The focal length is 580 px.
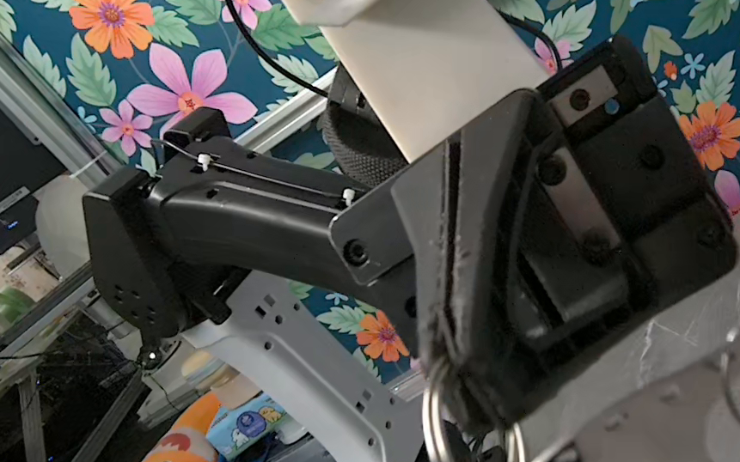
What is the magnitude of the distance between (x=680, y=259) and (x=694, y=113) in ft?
2.012

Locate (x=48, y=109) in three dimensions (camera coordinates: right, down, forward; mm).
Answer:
(-356, -137, 775)

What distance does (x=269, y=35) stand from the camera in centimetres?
70.1

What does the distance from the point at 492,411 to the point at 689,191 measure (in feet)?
0.300

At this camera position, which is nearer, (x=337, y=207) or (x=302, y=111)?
(x=337, y=207)

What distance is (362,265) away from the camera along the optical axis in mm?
178

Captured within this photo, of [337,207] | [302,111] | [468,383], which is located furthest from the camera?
[302,111]

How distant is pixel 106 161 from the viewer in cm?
79.9

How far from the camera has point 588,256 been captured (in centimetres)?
14.3

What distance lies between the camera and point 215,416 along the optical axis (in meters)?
0.985

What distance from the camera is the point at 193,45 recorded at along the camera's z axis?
726 millimetres

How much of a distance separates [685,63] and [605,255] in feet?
1.991

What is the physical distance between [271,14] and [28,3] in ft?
0.866

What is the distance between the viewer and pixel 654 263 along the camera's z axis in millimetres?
146

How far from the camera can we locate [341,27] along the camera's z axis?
0.497 ft

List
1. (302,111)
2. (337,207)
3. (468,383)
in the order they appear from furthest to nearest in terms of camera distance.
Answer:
(302,111) > (337,207) > (468,383)

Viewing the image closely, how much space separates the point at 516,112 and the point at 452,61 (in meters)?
0.039

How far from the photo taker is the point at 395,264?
17.4cm

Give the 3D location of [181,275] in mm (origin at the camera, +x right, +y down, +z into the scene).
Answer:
(-112, 24, 411)

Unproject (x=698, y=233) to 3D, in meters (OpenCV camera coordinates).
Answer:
(0.088, 0.001, 0.140)

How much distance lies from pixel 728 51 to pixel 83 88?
2.524 ft
